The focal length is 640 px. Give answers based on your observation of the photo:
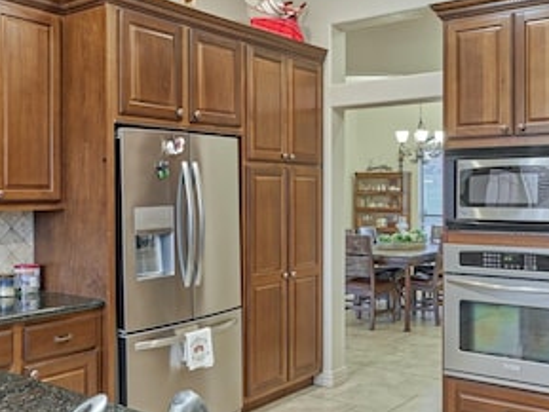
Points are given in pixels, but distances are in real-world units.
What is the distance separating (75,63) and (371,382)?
3.08 m

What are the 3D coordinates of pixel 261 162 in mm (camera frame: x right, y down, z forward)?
(-81, -281, 4087)

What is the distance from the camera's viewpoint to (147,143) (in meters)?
3.30

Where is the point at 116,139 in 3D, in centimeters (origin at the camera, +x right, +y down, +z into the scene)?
(-78, -33, 319)

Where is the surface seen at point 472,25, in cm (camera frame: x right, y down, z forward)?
(111, -101, 354)

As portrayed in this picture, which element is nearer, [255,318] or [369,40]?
[255,318]

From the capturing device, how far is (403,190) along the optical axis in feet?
34.2

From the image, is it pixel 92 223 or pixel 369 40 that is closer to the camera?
pixel 92 223

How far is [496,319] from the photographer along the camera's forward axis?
3402 millimetres

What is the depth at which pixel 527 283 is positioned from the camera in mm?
3284

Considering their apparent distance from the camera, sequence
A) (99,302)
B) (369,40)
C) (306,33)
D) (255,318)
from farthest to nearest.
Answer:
(369,40)
(306,33)
(255,318)
(99,302)

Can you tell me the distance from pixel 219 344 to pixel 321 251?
1240 mm

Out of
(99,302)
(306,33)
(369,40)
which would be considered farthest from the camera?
(369,40)

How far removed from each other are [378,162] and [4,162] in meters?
8.25

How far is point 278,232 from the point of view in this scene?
13.8 feet

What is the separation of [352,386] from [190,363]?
1.67 meters

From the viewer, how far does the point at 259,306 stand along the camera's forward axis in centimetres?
407

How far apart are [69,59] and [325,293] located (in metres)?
2.42

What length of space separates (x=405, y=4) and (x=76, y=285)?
2748 millimetres

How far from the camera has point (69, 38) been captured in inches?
133

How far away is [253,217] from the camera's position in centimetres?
402

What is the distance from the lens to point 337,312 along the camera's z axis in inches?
188

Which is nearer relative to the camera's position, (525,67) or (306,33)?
(525,67)
